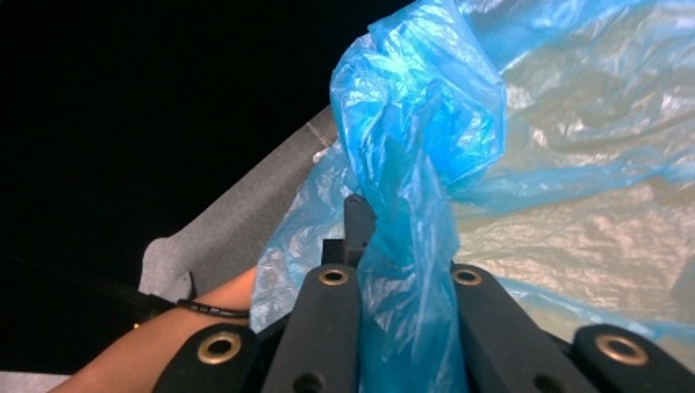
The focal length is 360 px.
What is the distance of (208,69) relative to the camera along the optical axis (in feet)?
3.670

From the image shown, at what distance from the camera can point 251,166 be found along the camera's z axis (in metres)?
1.452

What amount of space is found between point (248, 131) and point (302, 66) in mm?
314

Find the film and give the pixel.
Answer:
(417, 246)

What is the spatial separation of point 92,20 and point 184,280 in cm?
95.0

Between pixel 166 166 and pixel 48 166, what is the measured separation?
334 mm

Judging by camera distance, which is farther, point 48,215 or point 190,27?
point 48,215

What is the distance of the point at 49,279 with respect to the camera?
111.6cm

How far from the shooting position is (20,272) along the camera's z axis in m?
1.057

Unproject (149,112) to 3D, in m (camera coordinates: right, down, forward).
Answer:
(-0.629, -0.268, 1.133)

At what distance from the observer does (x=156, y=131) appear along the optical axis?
118.5cm

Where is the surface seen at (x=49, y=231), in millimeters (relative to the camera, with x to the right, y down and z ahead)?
(-1037, 125, 1235)

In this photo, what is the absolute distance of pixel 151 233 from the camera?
147.6cm

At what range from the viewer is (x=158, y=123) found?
1168 mm

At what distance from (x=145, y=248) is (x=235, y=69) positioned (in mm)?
881

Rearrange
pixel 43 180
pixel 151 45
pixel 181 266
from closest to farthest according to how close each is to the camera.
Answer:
1. pixel 151 45
2. pixel 43 180
3. pixel 181 266

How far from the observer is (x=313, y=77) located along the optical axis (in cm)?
129.1

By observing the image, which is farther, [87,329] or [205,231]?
[205,231]
